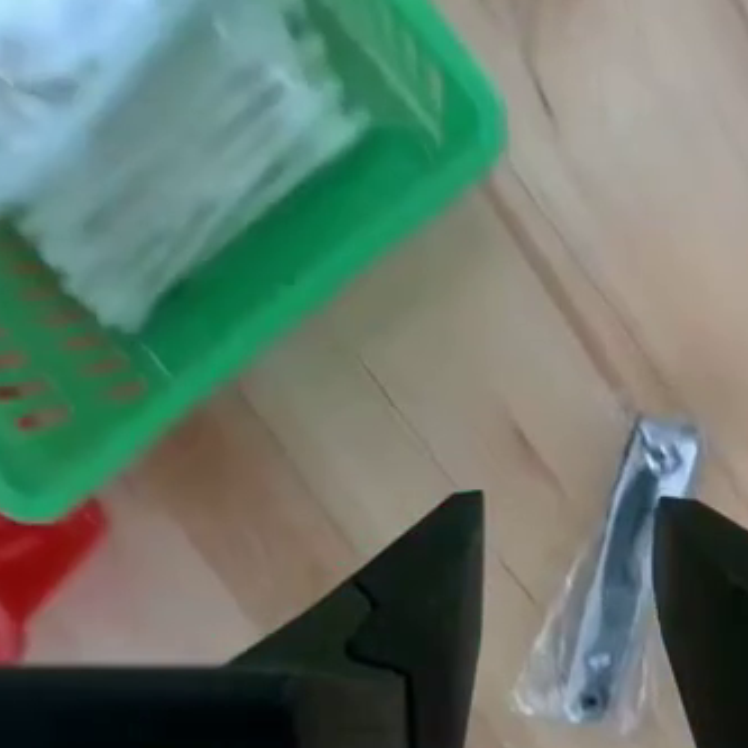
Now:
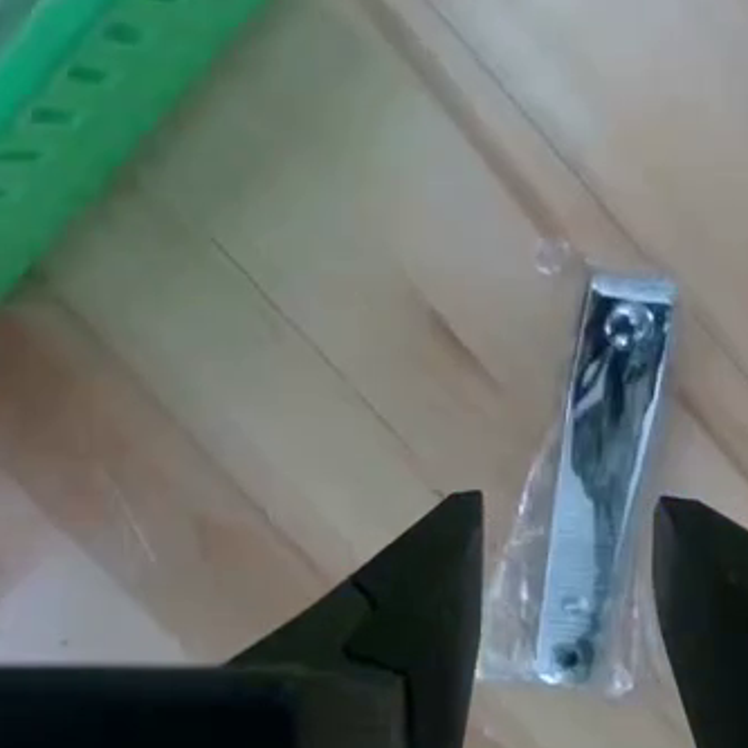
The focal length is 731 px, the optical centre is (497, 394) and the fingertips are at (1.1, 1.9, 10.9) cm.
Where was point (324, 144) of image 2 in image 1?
[455, 304]
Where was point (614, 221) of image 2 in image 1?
[659, 379]
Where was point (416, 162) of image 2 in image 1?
[520, 323]
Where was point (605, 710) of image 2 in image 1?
[615, 747]
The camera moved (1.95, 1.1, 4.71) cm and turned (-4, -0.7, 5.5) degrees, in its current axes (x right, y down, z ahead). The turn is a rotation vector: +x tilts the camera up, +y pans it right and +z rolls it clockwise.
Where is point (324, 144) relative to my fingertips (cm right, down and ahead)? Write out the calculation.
In image 1: (455, 304)
Lens distortion: small
Corrected for the turn = (455, 304) rotated by (4, 0.7, -5.5) degrees = (453, 256)
Shift in x = 453 - 324 = 129 px
Pixels from centre = 453 - 497 = -44 px
Depth = (focal length · move right - pixels from centre · move ahead) / shift = (731 · 1.95 - (-44) · 4.71) / 129 = (1425.45 - (-207.24)) / 129 = 1632.69 / 129 = 12.7 cm
Right of the camera = (x - centre x) · depth / focal length = (324 - 497) · 12.7 / 731 = -3.0 cm
Down from the camera = (y - centre y) · depth / focal length = (144 - 394) · 12.7 / 731 = -4.3 cm
Offset = (right, down, depth) - fingertips = (-3.0, -4.3, 12.7) - (1.1, 1.9, 10.9) = (-4.1, -6.2, 1.8) cm
Between the fingers? no
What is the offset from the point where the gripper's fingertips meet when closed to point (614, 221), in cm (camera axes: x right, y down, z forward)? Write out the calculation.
In image 1: (659, 379)
Lens distortion: small
Corrected for the turn = (659, 379) rotated by (4, 0.7, -5.5) degrees = (664, 312)
Shift in y = 312 - 221 = 91 px
Pixels from centre = 312 - 394 = -82 px
Depth = (focal length · move down - pixels from centre · move ahead) / shift = (731 · 1.1 - (-82) · 4.71) / 91 = (804.1 - (-386.22)) / 91 = 1190.32 / 91 = 13.1 cm
Right of the camera = (x - centre x) · depth / focal length = (614 - 497) · 13.1 / 731 = 2.1 cm
Down from the camera = (y - centre y) · depth / focal length = (221 - 394) · 13.1 / 731 = -3.1 cm
Offset = (right, down, depth) - fingertips = (2.1, -3.1, 13.1) - (1.1, 1.9, 10.9) = (1.0, -5.0, 2.2) cm
Between the fingers? no
